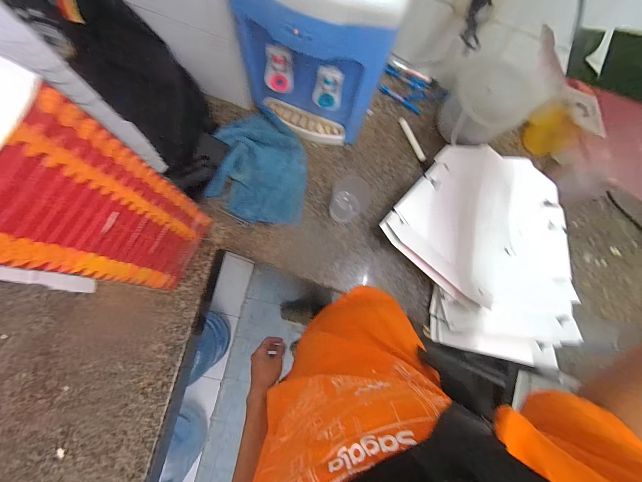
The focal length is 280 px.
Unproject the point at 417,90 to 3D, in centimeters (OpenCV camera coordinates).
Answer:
(25.6, -40.0, 73.6)

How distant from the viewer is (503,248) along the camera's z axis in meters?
0.664

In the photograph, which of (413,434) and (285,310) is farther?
(285,310)

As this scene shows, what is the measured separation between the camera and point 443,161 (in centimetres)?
66.1

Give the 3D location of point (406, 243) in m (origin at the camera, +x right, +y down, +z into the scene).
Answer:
(0.189, 0.005, 0.612)

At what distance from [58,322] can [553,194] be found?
1.162m

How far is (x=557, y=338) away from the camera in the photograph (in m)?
0.626

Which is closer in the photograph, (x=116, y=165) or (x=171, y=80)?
(x=116, y=165)

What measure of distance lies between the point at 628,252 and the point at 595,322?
0.711ft

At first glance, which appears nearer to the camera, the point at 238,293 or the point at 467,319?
the point at 467,319

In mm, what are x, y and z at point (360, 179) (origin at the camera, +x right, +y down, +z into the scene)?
(98, -154, 696)

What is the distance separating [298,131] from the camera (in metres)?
0.690

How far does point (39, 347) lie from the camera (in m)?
0.583

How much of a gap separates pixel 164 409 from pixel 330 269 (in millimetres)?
459

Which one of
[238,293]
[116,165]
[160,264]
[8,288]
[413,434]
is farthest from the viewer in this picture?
[238,293]

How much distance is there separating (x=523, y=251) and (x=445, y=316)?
0.841 feet

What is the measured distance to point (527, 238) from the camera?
0.666 m

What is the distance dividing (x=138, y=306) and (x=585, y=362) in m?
1.016

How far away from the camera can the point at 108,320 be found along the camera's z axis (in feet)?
1.977

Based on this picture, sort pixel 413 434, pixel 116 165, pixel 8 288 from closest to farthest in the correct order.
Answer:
pixel 413 434 < pixel 116 165 < pixel 8 288

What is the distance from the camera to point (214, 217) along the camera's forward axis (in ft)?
2.120

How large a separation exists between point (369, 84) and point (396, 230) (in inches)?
11.62

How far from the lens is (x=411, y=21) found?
0.619 metres
